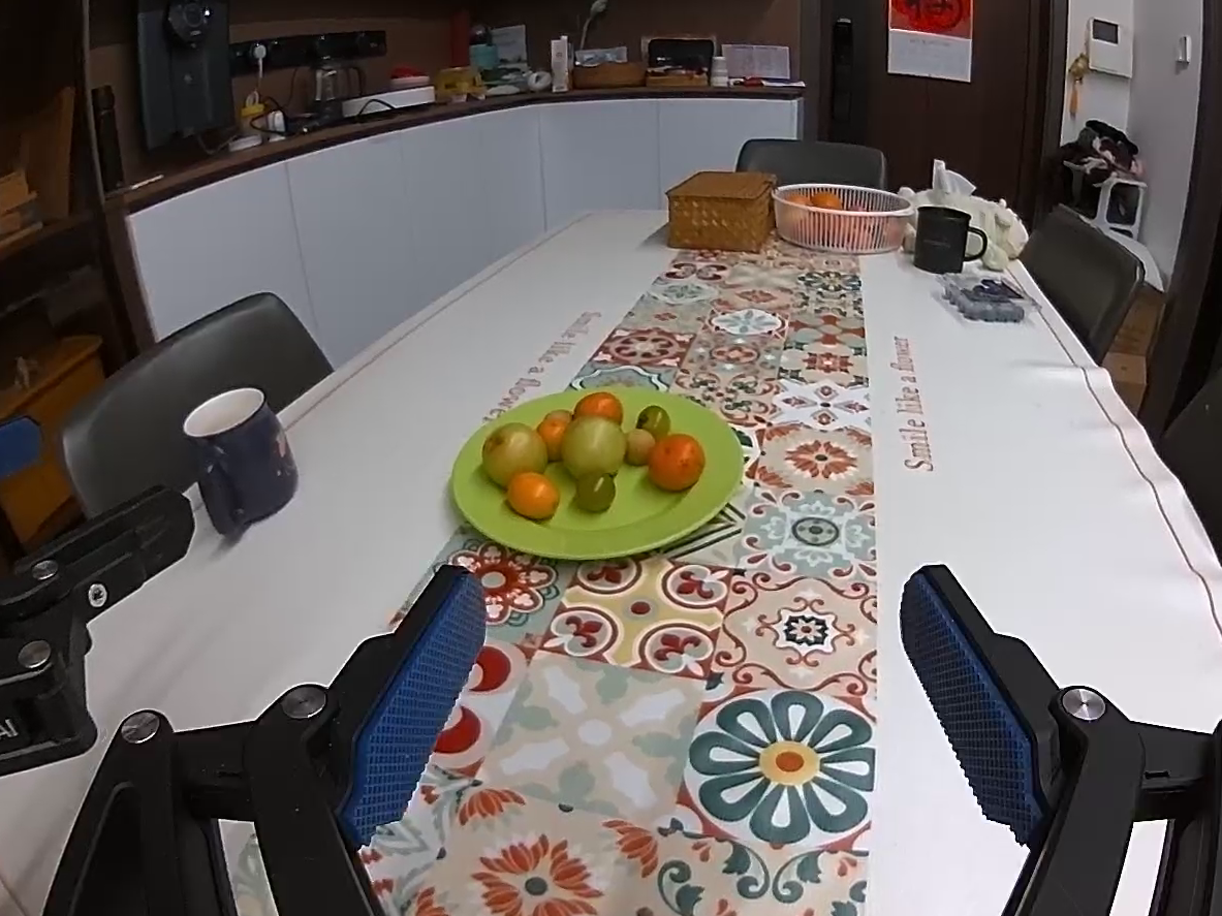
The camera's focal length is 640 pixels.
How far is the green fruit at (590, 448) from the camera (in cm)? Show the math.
Actual size: about 4.7 cm
Opposite edges: (561, 448), (625, 448)
Apparent size = 625 - 561 = 64 px
Distance from the camera = focal length * actual size / apparent size = 640 * 4.7 / 64 = 47.0 cm
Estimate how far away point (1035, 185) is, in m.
2.12
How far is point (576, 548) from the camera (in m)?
0.39
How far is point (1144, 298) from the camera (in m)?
1.69
